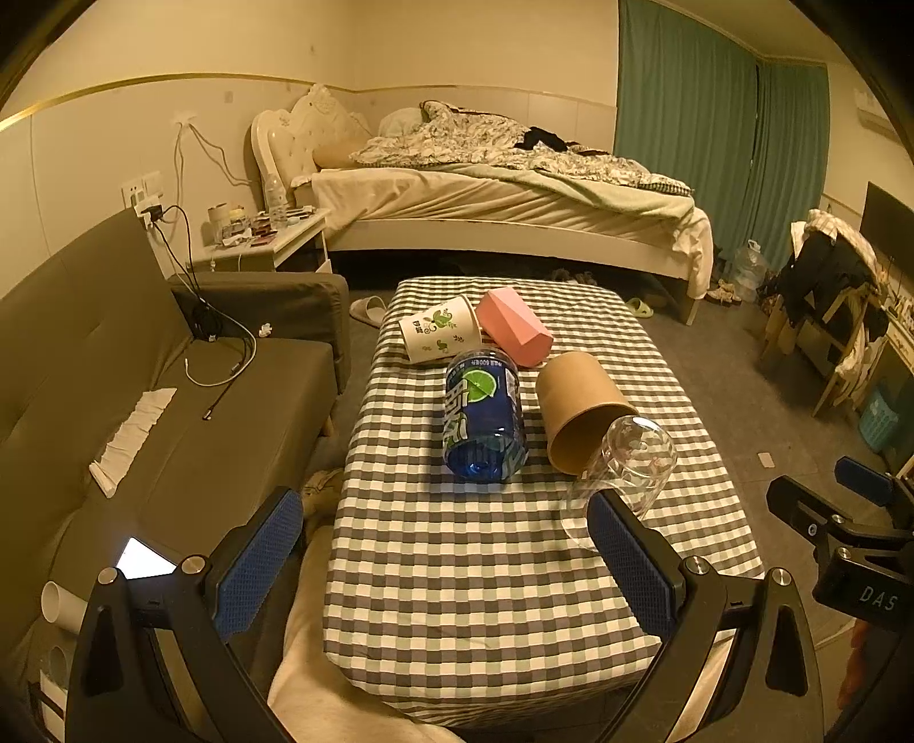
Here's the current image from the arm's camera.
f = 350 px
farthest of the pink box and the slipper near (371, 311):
slipper
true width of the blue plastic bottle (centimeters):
6
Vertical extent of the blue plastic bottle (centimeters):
6
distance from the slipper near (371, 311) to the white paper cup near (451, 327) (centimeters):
113
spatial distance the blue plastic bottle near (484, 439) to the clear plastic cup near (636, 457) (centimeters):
11
